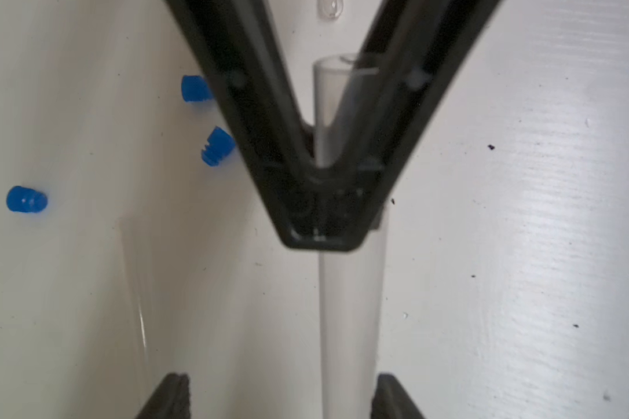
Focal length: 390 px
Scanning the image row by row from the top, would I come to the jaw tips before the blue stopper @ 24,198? No
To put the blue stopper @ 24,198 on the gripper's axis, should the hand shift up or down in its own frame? Down
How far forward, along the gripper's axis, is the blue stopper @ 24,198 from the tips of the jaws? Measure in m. 0.160m
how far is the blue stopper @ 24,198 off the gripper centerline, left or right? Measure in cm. Left: 16.9cm
